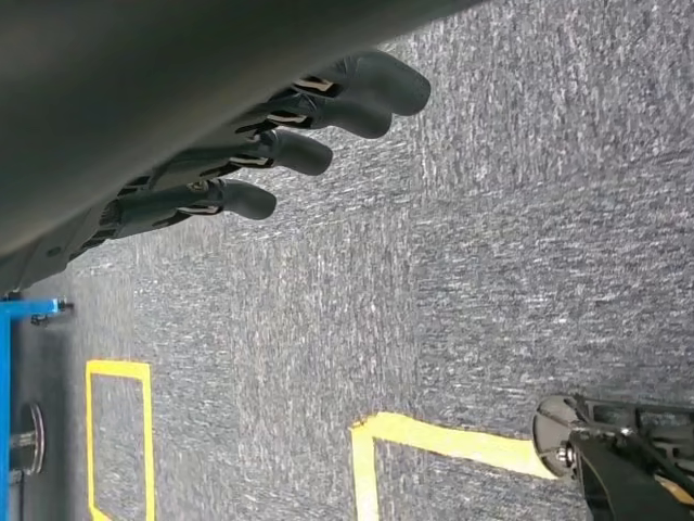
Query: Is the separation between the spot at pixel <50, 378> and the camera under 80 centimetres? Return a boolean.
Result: False
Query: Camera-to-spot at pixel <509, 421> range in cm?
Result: 59.2 centimetres
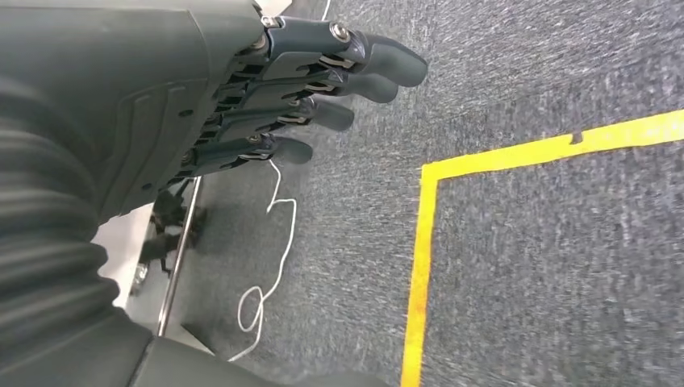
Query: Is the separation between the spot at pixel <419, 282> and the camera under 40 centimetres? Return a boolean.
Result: False
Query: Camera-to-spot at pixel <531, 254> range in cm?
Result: 43.9 centimetres
